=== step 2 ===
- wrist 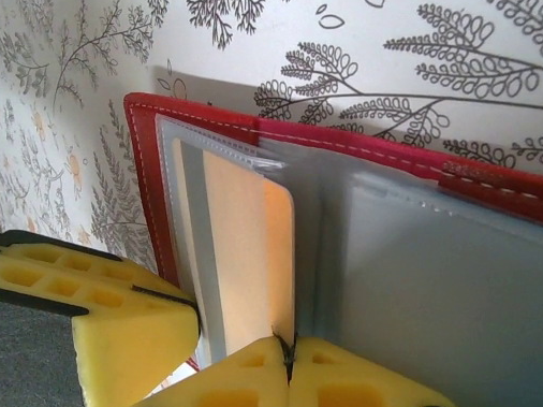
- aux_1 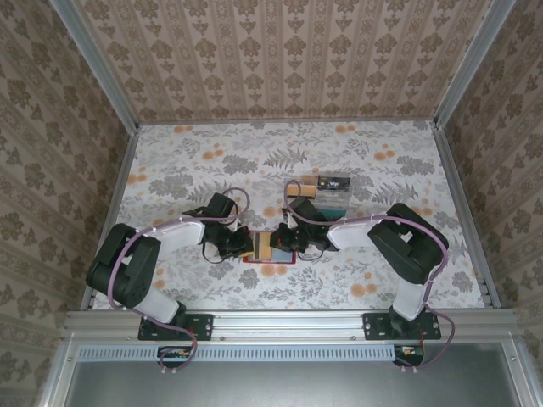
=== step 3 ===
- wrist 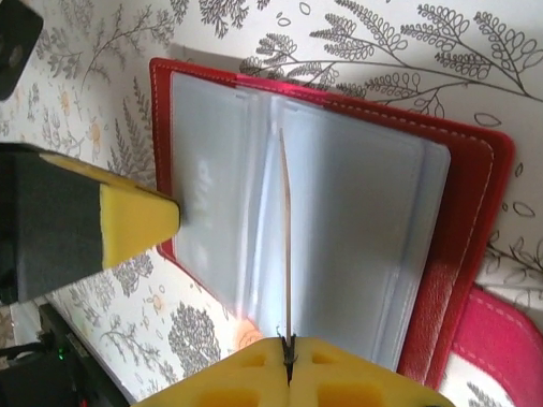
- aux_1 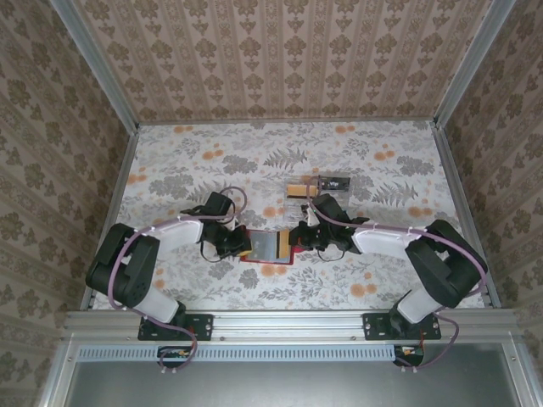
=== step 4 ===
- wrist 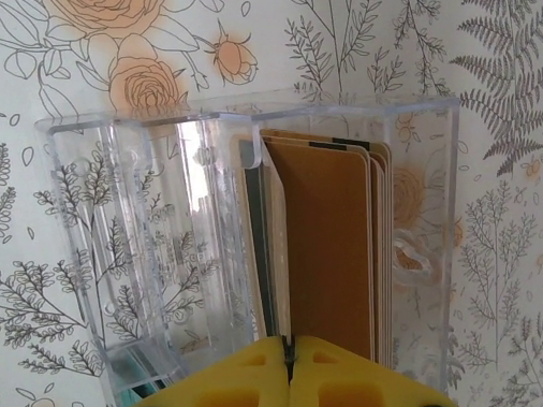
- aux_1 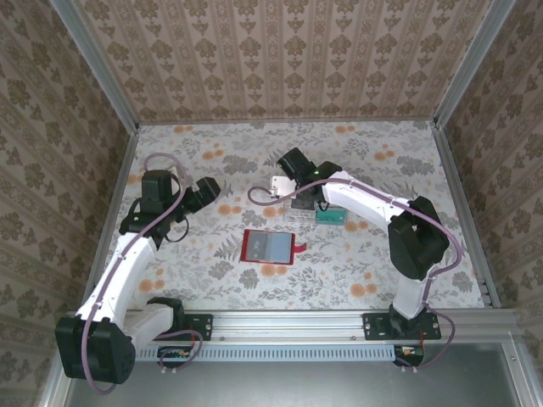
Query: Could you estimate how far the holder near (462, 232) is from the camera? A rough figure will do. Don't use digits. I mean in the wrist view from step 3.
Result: One hundred eight millimetres.
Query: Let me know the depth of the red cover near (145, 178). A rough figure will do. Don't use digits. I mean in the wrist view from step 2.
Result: One hundred forty-three millimetres.
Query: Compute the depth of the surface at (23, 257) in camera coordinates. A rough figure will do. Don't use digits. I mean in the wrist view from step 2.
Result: One hundred thirty-one millimetres.
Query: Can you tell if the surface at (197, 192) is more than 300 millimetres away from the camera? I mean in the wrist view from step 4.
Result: No.
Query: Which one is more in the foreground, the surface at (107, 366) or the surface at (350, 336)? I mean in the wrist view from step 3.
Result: The surface at (350, 336).
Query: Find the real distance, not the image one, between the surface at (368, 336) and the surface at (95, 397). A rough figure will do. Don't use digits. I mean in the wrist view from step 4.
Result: One hundred thirty-eight millimetres.
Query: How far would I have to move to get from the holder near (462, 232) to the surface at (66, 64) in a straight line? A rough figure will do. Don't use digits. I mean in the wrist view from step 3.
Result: Two hundred ninety-nine millimetres.
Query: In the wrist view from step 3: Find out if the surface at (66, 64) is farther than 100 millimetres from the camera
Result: Yes.
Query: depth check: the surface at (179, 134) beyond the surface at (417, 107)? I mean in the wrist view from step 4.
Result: No.
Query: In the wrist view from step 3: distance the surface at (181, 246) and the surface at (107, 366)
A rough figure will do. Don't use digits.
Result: Two hundred six millimetres.
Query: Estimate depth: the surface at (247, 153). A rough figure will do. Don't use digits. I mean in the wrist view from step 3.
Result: One hundred fifty-eight millimetres.
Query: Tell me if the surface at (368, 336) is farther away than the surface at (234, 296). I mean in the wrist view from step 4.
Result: No.
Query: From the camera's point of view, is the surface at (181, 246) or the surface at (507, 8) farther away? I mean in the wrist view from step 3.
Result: The surface at (181, 246).
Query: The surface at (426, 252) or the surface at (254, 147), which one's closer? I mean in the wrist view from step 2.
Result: The surface at (426, 252).
